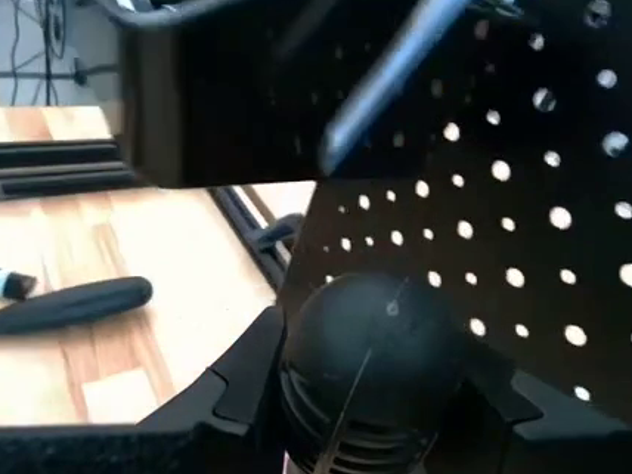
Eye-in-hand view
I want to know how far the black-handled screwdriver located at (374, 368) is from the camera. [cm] 6.9 centimetres
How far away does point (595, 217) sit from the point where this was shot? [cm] 13.9 centimetres
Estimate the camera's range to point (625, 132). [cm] 13.0 centimetres
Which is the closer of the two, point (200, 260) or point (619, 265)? point (619, 265)
